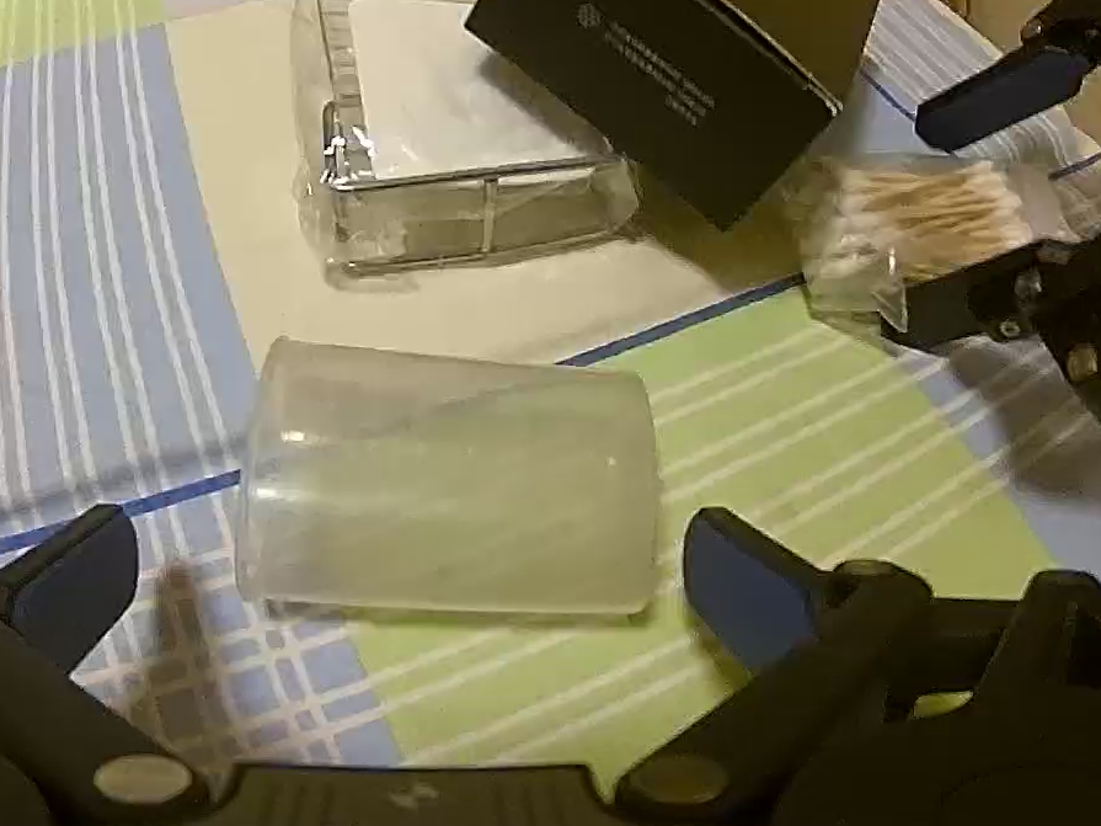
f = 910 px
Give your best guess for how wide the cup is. 4.7 cm
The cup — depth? 15.6 cm
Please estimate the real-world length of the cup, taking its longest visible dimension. 7.5 cm
